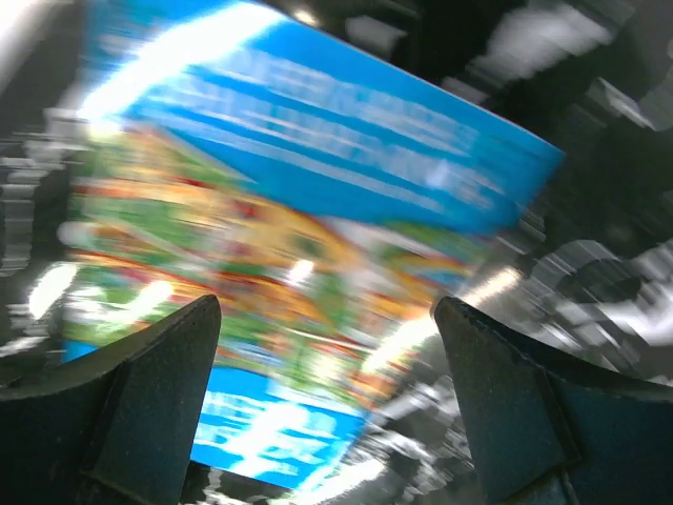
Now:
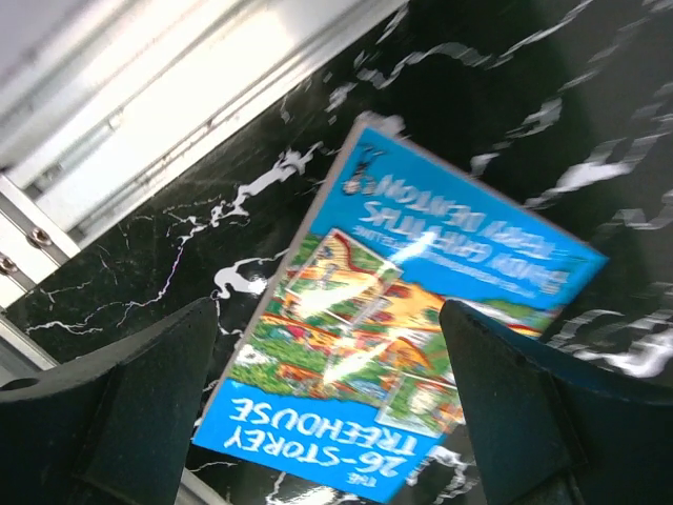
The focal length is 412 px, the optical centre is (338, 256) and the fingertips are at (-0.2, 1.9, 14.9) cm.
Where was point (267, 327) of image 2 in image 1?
[90, 270]
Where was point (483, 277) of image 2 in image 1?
[377, 187]
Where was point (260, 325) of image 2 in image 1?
[79, 268]
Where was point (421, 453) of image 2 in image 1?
[346, 437]
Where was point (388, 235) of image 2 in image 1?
[218, 126]
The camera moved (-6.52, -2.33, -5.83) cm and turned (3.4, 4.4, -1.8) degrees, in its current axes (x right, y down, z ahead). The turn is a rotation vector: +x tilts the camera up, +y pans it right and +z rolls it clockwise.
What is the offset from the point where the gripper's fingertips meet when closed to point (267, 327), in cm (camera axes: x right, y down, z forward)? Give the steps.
In image 1: (90, 270)
Lens distortion: small
Without the rotation = (90, 270) rotated by (-3.4, -4.4, 1.8) degrees = (43, 287)
Parallax in x = 43 - 267 = -224 px
Pixels from centre = 43 - 338 = -295 px
Depth = (focal length * move right - pixels from centre * move ahead) / parallax = (412 * (-6.52) - (-295) * (-5.83)) / (-224) = (-2686.24 - 1719.85) / (-224) = -4406.09 / (-224) = 19.7 cm
Right of the camera = (x - centre x) * depth / focal length = (267 - 338) * 19.7 / 412 = -3.4 cm
Down from the camera = (y - centre y) * depth / focal length = (327 - 256) * 19.7 / 412 = 3.4 cm
From the fingertips = (right, down, depth) - fingertips = (-3.4, 3.4, 19.7) - (-0.2, 1.9, 14.9) = (-3.2, 1.5, 4.8) cm
Between the fingers? no
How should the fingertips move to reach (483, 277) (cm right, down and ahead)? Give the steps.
In image 1: (377, 187)
Lens distortion: small
Without the rotation = (377, 187) rotated by (-3.4, -4.4, 1.8) degrees = (347, 213)
Parallax in x = 347 - 483 = -136 px
Pixels from centre = 347 - 338 = 9 px
Depth = (focal length * move right - pixels from centre * move ahead) / parallax = (412 * (-6.52) - 9 * (-5.83)) / (-136) = (-2686.24 - (-52.47)) / (-136) = -2633.77 / (-136) = 19.4 cm
Right of the camera = (x - centre x) * depth / focal length = (483 - 338) * 19.4 / 412 = 6.8 cm
Down from the camera = (y - centre y) * depth / focal length = (277 - 256) * 19.4 / 412 = 1.0 cm
From the fingertips = (right, down, depth) - fingertips = (6.8, 1.0, 19.4) - (-0.2, 1.9, 14.9) = (7.0, -0.9, 4.5) cm
Between the fingers? no
